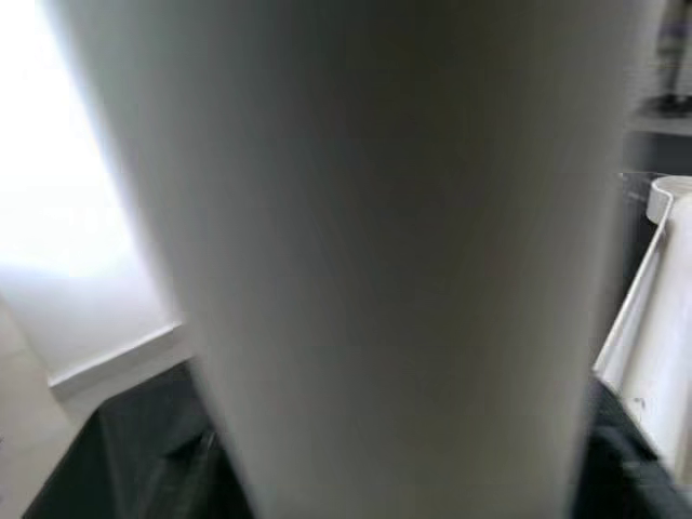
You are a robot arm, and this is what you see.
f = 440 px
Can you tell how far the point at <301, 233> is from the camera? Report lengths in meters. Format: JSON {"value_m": 0.061}
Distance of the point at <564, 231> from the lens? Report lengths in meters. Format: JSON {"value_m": 0.066}
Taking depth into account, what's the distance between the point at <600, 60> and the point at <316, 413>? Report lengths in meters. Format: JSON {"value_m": 0.059}
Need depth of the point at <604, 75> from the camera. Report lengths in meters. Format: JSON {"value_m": 0.056}
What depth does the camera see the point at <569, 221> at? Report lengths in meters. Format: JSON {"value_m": 0.065}
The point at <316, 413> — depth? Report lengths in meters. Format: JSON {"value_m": 0.060}
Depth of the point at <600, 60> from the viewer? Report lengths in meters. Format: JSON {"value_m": 0.055}
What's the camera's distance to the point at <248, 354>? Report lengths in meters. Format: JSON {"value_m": 0.062}
